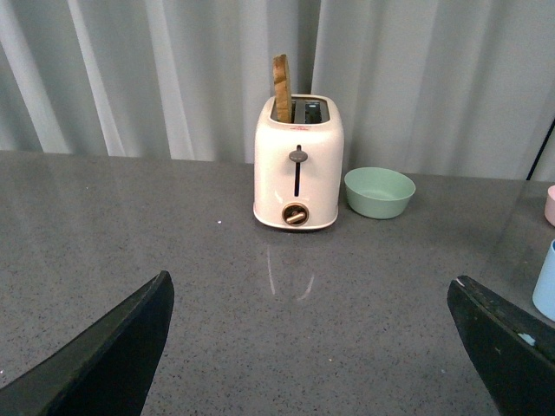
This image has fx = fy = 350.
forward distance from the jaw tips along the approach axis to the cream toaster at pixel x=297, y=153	35 centimeters
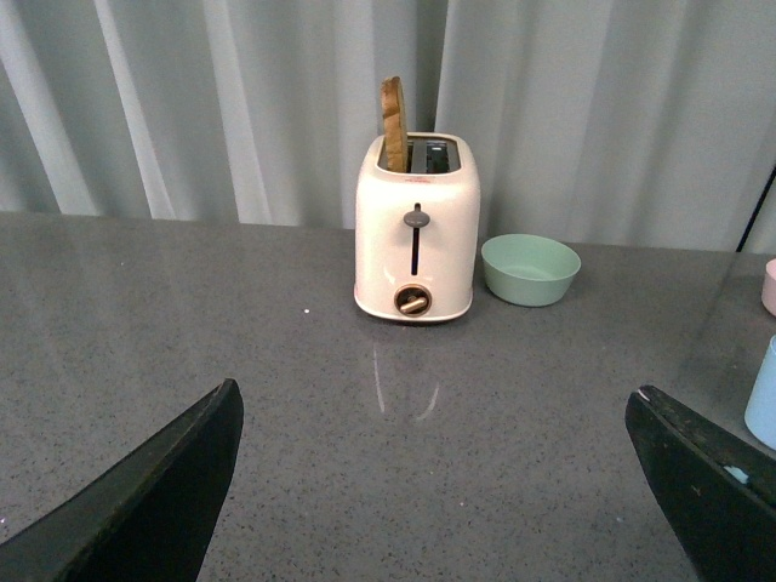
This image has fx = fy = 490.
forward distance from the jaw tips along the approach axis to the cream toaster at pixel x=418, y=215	35 centimeters
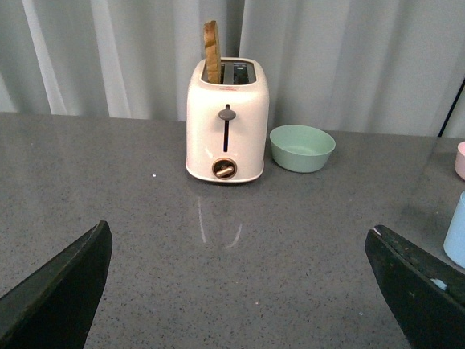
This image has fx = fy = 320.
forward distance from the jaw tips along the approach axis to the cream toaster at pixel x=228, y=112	35 centimeters
